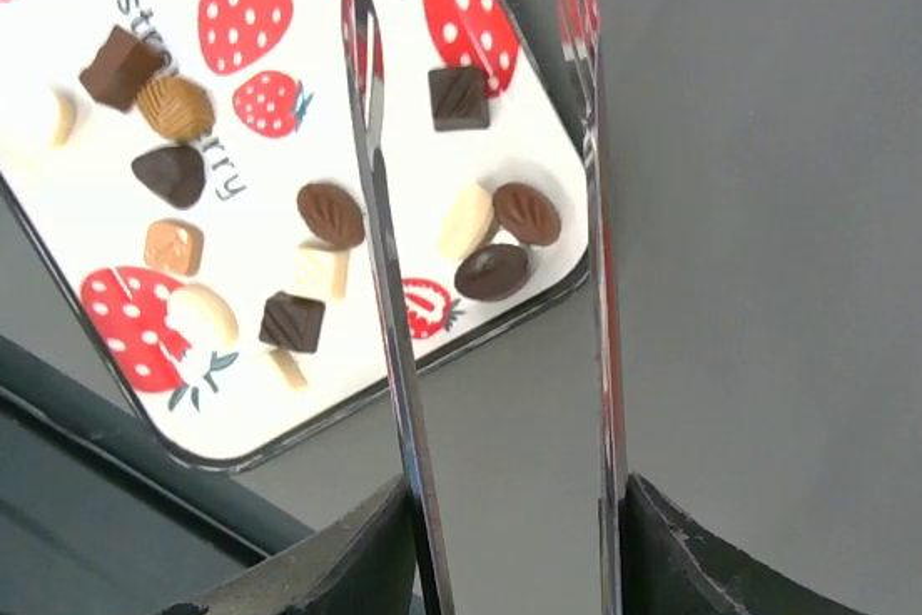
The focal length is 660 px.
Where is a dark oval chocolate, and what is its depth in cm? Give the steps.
Pixel: (525, 211)
Opposite edges: (500, 187), (554, 241)
Size in pixels = √((554 - 500)² + (241 - 187)²) = 76 px
Actual size ≈ 3.6 cm
Distance = focal length · actual size / size in pixels = 660 · 3.6 / 76 = 31.3 cm
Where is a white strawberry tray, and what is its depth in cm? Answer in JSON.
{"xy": [212, 403], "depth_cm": 34.6}
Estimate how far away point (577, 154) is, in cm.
30.1
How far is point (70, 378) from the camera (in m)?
0.365
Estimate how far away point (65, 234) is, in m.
0.334
